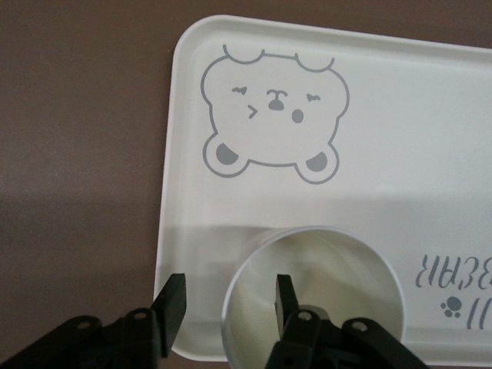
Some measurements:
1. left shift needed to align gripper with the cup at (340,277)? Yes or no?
no
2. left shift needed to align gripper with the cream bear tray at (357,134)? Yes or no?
no
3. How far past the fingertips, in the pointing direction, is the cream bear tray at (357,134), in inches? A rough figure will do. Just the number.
2
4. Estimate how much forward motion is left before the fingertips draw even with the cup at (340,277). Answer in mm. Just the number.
20
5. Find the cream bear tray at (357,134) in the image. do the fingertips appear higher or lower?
lower
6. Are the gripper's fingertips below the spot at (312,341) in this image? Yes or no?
no
